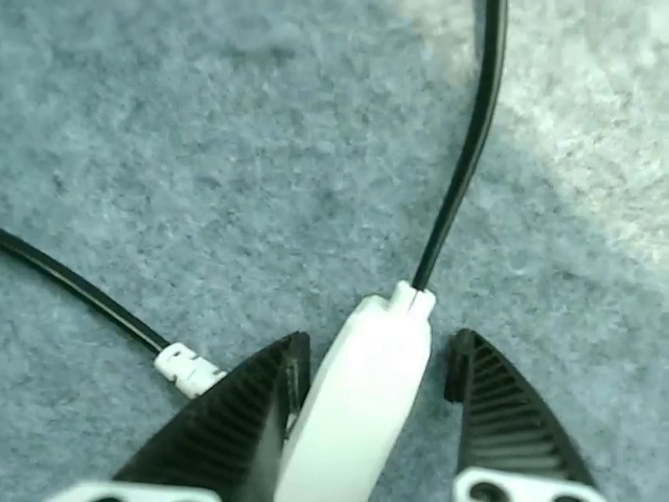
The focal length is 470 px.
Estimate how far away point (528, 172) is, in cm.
11.6
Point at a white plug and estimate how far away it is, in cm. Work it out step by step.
Location: (359, 403)
Endpoints: (314, 380), (406, 420)
Size in pixels = sqrt((406 - 314)^2 + (420 - 380)^2) = 100 px
Actual size: about 2.2 cm
Distance from the camera = focal length * actual size / size in pixels = 470 * 2.2 / 100 = 10.3 cm
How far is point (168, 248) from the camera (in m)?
0.125
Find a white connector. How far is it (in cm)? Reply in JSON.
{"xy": [193, 375], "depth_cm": 12.1}
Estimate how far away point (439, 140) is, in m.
0.116
